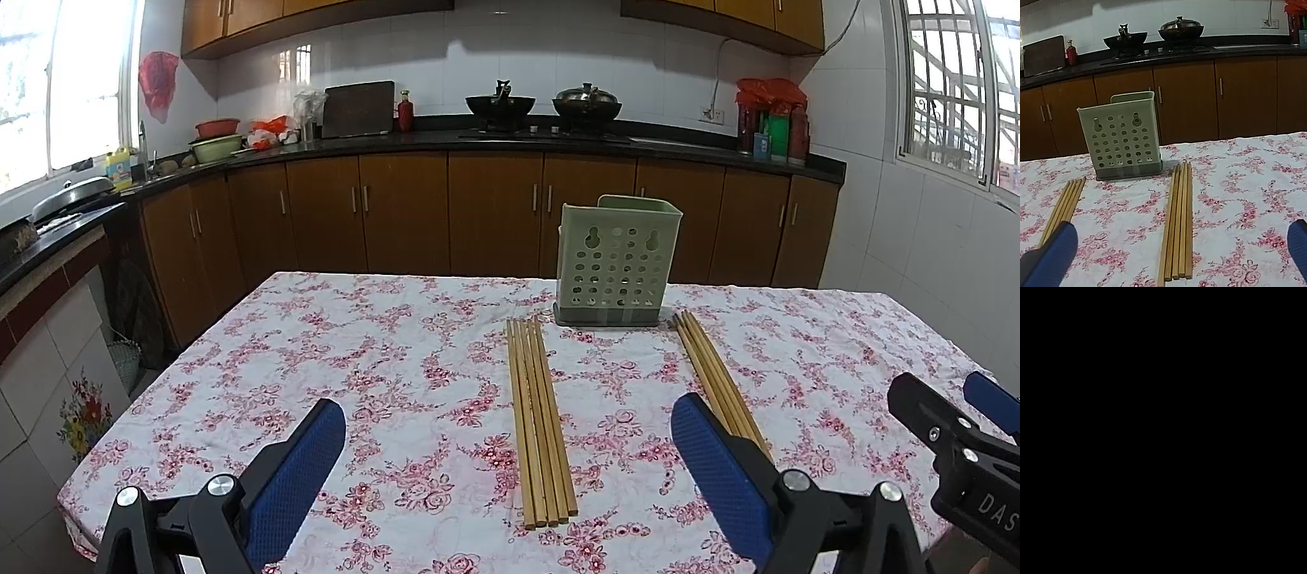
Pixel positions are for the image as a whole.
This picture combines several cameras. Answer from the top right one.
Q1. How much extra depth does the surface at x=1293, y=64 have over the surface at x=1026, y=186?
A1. I'd say 37.8 inches.

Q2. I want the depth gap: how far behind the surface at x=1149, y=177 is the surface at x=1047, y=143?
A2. by 47.9 inches

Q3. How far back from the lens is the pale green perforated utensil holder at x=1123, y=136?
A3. Approximately 17.0 inches.

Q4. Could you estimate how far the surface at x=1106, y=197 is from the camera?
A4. I'd estimate 16.1 inches.

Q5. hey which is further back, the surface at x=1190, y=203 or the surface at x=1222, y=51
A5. Probably the surface at x=1222, y=51.

